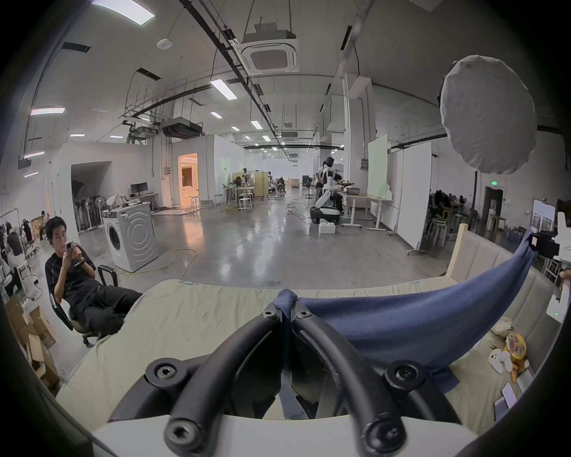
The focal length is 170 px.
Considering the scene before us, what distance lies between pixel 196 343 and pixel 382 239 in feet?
10.747

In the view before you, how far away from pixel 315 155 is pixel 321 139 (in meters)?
0.768

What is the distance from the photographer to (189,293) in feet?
2.556

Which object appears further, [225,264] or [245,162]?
[245,162]

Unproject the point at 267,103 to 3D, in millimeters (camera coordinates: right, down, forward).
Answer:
(-741, -5042, 5576)

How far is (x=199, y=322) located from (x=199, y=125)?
7313 mm

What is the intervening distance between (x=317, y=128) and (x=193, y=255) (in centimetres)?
662.6

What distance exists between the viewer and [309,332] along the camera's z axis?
73mm

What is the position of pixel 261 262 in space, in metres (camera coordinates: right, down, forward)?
(-0.326, 0.445, 2.244)

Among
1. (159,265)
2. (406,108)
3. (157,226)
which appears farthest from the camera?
(406,108)

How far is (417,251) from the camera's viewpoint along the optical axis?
2.276 m

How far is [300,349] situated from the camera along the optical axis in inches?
3.03

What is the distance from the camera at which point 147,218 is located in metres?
1.792

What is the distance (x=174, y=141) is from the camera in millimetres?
5501

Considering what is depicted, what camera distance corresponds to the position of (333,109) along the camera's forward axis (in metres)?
5.253

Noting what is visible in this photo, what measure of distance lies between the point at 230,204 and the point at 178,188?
2.412m

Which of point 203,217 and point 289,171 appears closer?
point 203,217

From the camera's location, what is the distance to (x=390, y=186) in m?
3.215

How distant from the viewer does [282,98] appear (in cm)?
531.8

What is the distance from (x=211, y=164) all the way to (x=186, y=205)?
74.65 inches

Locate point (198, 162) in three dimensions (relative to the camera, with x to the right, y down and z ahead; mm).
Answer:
(-3404, -2639, 5758)

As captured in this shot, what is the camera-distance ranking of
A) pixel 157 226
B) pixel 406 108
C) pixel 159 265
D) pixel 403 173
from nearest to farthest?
pixel 159 265 < pixel 403 173 < pixel 157 226 < pixel 406 108

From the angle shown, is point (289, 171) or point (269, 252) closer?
point (269, 252)
